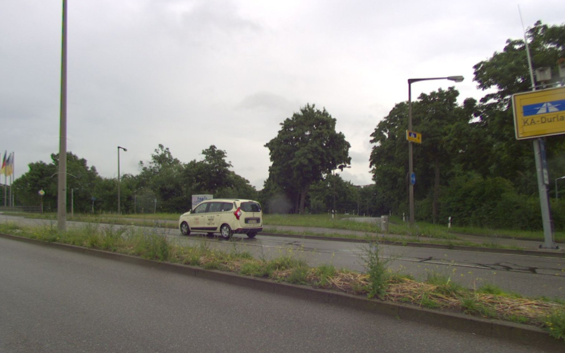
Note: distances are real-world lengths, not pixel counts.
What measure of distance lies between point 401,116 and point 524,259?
35.8 meters

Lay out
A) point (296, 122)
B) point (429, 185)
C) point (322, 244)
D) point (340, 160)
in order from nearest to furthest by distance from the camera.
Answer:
point (322, 244) → point (429, 185) → point (340, 160) → point (296, 122)

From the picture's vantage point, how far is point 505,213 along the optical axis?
2724 centimetres

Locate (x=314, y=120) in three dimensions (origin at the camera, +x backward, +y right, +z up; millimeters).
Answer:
(-46897, 3907, 6706)

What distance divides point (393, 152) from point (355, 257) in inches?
1345

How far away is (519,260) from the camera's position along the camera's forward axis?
10074 millimetres

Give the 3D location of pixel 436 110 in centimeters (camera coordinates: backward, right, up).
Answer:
(-3339, 1326, 554)

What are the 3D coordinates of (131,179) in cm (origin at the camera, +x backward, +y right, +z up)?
(-6670, -2697, -55)

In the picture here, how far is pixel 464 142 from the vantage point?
78.7 feet

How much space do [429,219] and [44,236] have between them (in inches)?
1294

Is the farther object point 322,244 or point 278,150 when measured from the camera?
point 278,150

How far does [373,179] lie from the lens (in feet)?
235

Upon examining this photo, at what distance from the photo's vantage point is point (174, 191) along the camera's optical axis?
59.0 m

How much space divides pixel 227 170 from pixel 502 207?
3601cm

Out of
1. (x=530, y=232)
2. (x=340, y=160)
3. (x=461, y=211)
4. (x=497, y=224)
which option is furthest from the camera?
(x=340, y=160)

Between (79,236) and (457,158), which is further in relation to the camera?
(457,158)

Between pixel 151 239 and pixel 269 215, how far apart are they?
5753 mm

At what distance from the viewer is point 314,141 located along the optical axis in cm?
4514

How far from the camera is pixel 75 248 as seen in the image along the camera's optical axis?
1084cm

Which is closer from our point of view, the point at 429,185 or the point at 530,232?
the point at 530,232

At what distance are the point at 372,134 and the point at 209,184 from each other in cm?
2343

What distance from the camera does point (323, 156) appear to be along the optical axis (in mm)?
43833

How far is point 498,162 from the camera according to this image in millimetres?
27350
